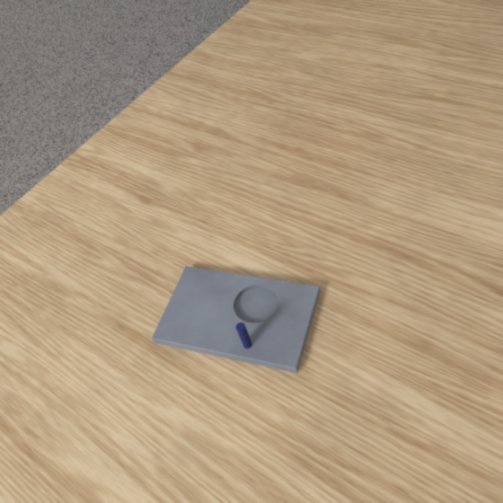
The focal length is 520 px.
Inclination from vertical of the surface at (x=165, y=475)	90°
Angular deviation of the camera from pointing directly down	40°
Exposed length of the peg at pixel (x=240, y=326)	28 mm
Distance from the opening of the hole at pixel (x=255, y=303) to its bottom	5 mm
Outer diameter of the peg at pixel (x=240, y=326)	7 mm
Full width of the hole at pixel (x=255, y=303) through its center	38 mm
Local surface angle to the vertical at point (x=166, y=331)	90°
